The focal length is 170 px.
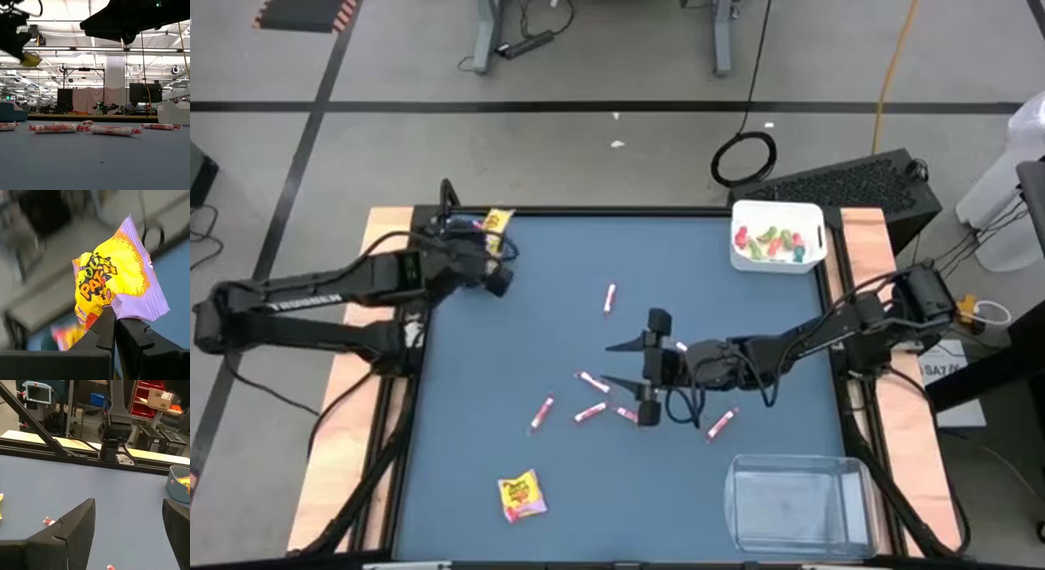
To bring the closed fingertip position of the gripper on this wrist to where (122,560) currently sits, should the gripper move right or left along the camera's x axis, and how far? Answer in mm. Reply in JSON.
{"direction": "right", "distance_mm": 23}

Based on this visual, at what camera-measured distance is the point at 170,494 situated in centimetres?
44.5

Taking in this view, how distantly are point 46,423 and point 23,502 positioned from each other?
2.536 m

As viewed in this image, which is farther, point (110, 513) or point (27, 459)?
point (27, 459)

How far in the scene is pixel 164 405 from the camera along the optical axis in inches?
99.02

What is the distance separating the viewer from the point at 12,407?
0.442 m

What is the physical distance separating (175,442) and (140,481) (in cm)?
181.8

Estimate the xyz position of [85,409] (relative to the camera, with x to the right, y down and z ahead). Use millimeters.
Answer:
(-167, -1173, 3085)

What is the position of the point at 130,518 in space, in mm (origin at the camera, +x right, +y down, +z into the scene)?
(76, 92, 361)

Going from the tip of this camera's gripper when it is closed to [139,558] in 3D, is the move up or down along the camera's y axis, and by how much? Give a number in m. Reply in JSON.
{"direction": "down", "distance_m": 0.124}

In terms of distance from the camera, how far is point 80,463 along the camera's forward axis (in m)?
0.517

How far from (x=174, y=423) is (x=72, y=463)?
133.33 inches

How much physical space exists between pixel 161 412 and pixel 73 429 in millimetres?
1530

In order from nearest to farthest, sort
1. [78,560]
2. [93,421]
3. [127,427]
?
[78,560]
[127,427]
[93,421]

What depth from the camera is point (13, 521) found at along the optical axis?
0.316 meters

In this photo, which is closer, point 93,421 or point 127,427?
point 127,427

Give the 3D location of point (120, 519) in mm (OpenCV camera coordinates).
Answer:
(53, 92, 354)

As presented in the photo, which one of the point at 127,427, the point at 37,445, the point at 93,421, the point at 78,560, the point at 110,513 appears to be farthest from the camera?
the point at 93,421

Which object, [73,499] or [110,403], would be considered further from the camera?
[110,403]

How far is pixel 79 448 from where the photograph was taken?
575 mm

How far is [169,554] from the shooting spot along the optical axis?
29.6 centimetres

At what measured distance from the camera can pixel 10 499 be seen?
1.187 ft

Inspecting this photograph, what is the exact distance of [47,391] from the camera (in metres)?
2.274

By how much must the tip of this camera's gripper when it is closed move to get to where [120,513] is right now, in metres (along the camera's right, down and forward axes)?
(0.034, 0.065, 0.260)

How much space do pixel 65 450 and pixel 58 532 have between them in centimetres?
46.4

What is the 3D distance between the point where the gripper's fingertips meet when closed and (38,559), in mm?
74

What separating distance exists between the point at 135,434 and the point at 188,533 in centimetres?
242.6
